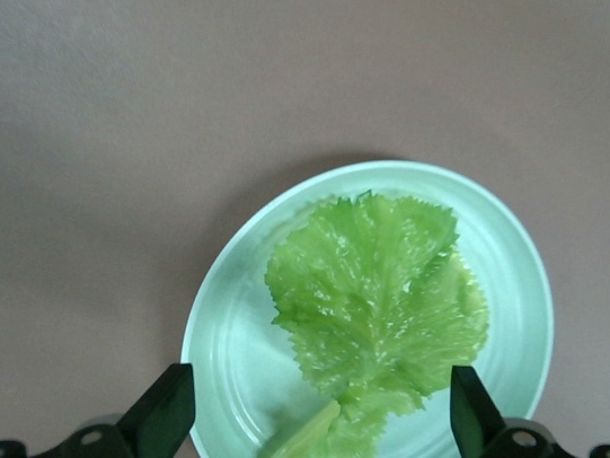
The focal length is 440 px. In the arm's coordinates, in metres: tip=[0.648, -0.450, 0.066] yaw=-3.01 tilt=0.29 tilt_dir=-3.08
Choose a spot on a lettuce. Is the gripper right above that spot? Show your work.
Lettuce: at (380, 301)
Spot straight below the gripper: (299, 343)
Gap right in the picture: about 0.042 m
Gap up in the picture: about 0.017 m
Picture right, in the arm's axes = (cos(yaw), sin(yaw)) = (cos(-3.01), sin(-3.01)) = (-0.991, -0.131)
Picture up, in the arm's axes = (-sin(yaw), cos(yaw)) = (0.131, -0.991)
Move = gap right * picture right + gap up * picture up = 0.042 * (-0.991, -0.131) + 0.017 * (0.131, -0.991) = (-0.039, -0.022) m
Goal = tip + move = (0.648, -0.450) + (-0.039, -0.022) = (0.609, -0.472) m
Length of the move = sqrt((-0.039)^2 + (-0.022)^2) = 0.045 m
Lined up (within 0.02 m)? 0.045 >= 0.02, so no
